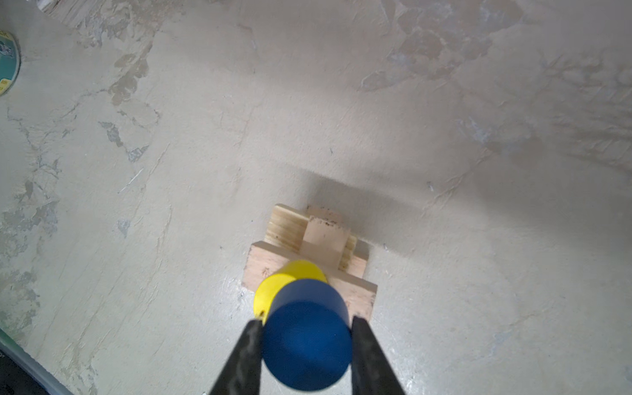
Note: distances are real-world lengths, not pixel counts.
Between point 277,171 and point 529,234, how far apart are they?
0.608 ft

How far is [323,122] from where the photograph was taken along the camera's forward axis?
0.765ft

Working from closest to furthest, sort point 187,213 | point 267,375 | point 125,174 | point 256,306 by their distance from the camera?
1. point 256,306
2. point 267,375
3. point 187,213
4. point 125,174

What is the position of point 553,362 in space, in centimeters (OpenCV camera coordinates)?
(15.0, 9.7, 19.5)

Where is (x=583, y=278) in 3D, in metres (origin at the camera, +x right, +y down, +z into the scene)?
(0.167, 0.046, 0.190)

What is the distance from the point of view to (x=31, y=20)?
33.2cm

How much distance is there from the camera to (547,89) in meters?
0.193

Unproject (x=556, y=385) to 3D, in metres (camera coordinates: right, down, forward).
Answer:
(0.151, 0.110, 0.195)

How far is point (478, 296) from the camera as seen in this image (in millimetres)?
206

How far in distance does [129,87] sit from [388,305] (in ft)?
1.038

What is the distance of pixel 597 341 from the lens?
0.620 feet

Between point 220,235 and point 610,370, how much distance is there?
0.925ft

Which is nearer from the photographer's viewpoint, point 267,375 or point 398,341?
point 398,341

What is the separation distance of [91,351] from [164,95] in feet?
0.847

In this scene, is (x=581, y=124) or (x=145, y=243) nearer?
(x=581, y=124)

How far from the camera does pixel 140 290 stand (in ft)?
0.929

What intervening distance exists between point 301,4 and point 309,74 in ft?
0.195

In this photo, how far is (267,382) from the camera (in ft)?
0.813

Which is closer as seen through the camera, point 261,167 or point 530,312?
point 530,312

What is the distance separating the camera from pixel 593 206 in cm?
18.8

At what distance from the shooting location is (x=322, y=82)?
0.764 ft

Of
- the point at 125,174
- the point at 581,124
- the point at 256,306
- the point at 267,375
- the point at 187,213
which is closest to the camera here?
the point at 256,306

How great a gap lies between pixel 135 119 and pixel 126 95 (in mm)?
29
